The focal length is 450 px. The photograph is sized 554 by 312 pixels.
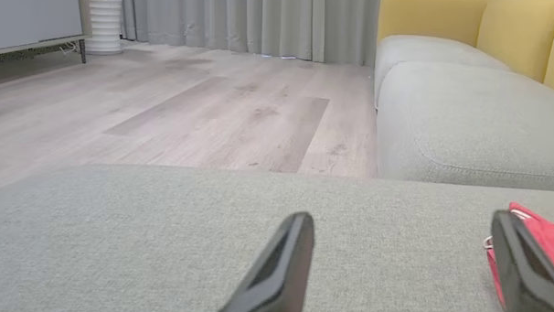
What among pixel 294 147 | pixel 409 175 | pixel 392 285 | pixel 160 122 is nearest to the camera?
pixel 392 285

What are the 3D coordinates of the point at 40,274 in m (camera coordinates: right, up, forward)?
(-0.148, -0.077, 0.325)

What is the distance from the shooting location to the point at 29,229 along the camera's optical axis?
1.275ft

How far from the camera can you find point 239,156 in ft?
5.213

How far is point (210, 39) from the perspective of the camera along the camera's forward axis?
12.822ft

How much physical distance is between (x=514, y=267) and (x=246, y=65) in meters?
3.324

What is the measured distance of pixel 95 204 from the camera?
0.425m

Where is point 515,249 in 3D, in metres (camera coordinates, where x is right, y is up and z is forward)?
(0.046, -0.018, 0.079)

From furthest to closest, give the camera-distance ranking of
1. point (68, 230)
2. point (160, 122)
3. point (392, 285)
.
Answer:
1. point (160, 122)
2. point (68, 230)
3. point (392, 285)

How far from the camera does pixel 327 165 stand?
1.537 metres

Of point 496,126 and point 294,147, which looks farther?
point 294,147

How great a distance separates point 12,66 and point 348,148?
6.595 ft

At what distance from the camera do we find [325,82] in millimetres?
2874

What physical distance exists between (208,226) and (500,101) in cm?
80.2

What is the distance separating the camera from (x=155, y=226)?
0.378 m

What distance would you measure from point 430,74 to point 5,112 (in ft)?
5.335

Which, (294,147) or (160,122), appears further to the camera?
(160,122)

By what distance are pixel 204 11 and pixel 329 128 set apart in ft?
7.509

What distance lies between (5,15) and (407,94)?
80.03 inches

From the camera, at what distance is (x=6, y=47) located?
94.24 inches

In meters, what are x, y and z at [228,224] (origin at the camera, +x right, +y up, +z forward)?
(-0.037, -0.055, 0.374)

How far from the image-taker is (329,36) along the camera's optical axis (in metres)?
3.691

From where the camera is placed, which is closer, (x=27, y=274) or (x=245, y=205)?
(x=27, y=274)
